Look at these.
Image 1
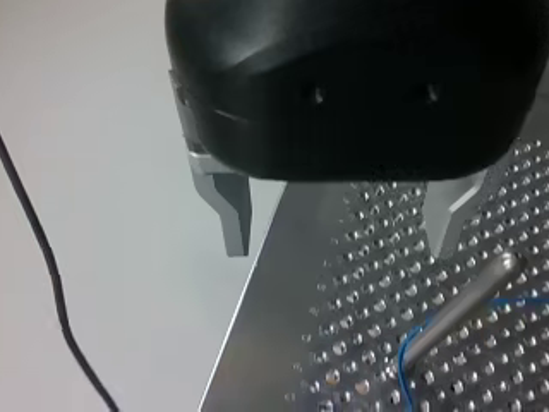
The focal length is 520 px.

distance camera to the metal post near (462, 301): 245 mm
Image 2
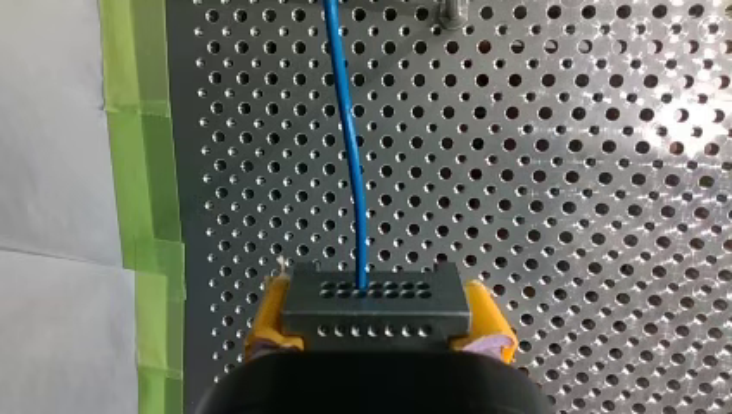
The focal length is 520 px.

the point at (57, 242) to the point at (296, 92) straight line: 229 mm
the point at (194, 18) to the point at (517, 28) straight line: 213 mm
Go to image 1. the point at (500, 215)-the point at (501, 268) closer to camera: the point at (501, 268)
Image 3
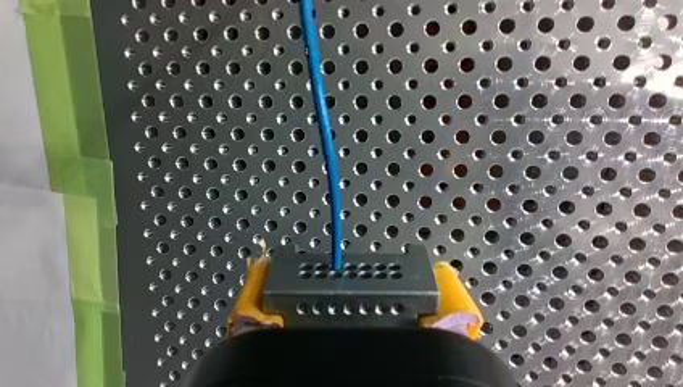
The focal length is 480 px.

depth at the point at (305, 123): 301 mm
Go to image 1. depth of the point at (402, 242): 395 mm
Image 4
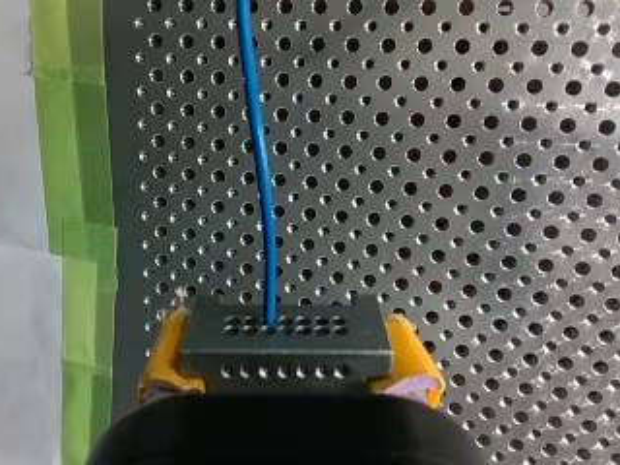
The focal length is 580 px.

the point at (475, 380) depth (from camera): 375 mm
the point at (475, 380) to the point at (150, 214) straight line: 237 mm
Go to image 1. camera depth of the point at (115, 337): 334 mm
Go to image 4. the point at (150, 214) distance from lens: 385 mm
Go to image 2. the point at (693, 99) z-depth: 315 mm
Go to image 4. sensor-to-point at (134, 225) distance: 388 mm
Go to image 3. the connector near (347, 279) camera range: 113 mm
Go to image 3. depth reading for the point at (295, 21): 287 mm
